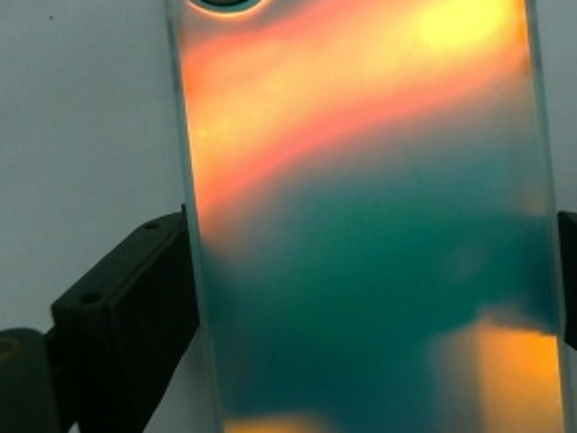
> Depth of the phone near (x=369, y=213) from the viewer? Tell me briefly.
Seen from the camera, the phone near (x=369, y=213) lies at a depth of 8.2 centimeters.
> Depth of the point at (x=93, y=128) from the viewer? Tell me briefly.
Seen from the camera, the point at (x=93, y=128) lies at a depth of 9.1 centimeters.
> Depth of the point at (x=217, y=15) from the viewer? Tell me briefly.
Seen from the camera, the point at (x=217, y=15) lies at a depth of 8.3 centimeters.
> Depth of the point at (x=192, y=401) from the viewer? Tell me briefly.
Seen from the camera, the point at (x=192, y=401) lies at a depth of 9.3 centimeters.
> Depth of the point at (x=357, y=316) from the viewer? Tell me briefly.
Seen from the camera, the point at (x=357, y=316) lies at a depth of 8.4 centimeters.
